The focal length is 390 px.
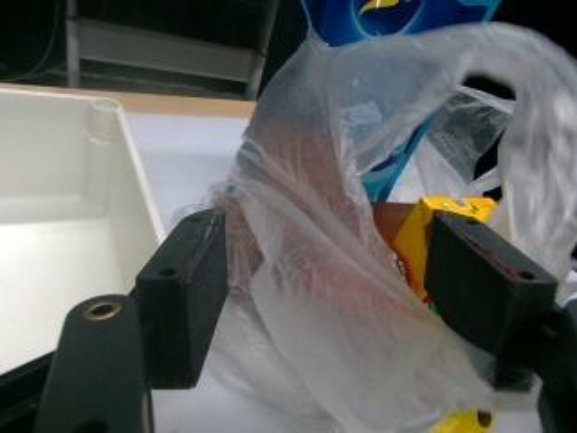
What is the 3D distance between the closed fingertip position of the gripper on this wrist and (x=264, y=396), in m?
0.14

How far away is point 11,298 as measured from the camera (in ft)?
0.72

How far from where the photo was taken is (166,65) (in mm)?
1649

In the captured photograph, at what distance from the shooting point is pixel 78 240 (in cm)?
26.5

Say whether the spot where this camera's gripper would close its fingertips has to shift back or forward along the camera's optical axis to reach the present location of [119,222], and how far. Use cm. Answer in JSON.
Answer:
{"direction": "forward", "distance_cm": 13.3}

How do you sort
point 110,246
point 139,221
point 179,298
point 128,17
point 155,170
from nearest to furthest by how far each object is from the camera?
point 179,298 < point 139,221 < point 110,246 < point 155,170 < point 128,17

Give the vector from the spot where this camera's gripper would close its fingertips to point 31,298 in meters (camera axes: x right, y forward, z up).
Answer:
(-0.157, 0.110, -0.039)

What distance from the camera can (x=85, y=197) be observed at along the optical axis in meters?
0.29

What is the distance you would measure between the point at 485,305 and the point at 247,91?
1.90 metres

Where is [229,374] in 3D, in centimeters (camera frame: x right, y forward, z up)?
(-3.3, 22.0, -8.9)

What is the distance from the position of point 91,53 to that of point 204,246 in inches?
67.66

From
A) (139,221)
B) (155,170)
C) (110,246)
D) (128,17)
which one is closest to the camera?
(139,221)

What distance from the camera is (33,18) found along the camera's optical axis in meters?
1.58

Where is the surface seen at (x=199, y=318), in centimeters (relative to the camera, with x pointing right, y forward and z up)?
(-1.8, 7.7, -2.0)

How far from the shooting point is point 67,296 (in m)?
0.23

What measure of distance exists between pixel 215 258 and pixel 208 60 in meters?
1.79

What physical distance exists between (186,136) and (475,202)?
302 millimetres

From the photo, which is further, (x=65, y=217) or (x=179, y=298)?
(x=65, y=217)

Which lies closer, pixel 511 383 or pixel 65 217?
pixel 511 383

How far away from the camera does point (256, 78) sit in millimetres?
1801

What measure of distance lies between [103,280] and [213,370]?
9.1 centimetres

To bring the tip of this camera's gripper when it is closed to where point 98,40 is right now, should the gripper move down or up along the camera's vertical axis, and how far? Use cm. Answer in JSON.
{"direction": "up", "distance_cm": 67.5}

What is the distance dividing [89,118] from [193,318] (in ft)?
0.79

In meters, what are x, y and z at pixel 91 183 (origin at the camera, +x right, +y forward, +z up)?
(-0.145, 0.288, 0.024)

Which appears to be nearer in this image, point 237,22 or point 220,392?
point 220,392

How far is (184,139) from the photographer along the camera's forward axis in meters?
0.42

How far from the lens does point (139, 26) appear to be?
1.58 metres
